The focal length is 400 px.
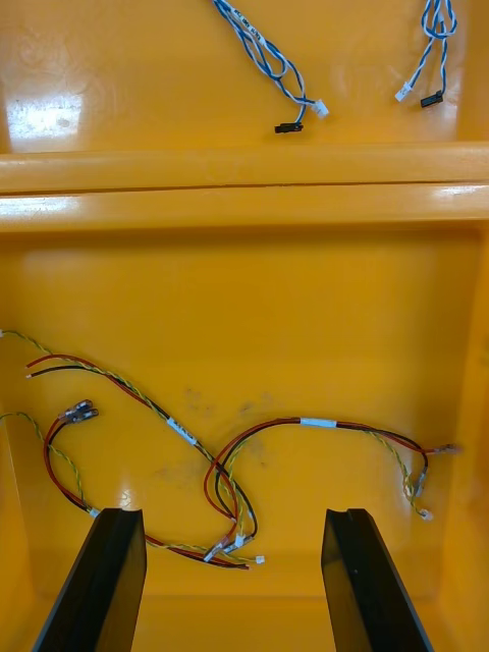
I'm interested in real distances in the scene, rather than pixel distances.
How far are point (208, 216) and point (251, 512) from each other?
0.679 ft

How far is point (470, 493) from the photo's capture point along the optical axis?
24.9cm

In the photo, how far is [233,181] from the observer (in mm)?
165

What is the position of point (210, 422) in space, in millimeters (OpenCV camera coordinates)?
(-17, 63, 261)

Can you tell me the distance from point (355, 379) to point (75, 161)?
7.67 inches

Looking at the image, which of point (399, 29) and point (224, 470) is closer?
point (399, 29)

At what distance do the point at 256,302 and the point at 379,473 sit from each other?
143mm

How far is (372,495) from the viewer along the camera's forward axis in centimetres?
27.3

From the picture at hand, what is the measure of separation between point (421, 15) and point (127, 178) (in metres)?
0.174

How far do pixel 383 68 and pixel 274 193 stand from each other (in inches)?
4.33

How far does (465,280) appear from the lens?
237mm

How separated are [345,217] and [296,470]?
17.5cm

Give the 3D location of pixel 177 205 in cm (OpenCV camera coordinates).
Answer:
(-2.4, -5.0, 16.8)

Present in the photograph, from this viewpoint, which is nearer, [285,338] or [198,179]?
[198,179]

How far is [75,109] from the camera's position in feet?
0.712

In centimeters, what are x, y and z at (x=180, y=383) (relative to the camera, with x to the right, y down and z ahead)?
(-3.5, 3.7, 25.5)

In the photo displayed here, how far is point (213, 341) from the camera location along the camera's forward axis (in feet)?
0.814

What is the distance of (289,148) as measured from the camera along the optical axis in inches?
6.39

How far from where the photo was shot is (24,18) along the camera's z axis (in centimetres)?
20.7

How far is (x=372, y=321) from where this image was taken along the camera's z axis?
0.244 metres

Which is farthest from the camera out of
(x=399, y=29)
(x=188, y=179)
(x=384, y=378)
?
(x=384, y=378)

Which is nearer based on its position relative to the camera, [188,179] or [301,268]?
[188,179]

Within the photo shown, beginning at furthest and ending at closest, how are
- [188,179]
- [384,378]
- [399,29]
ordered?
[384,378]
[399,29]
[188,179]
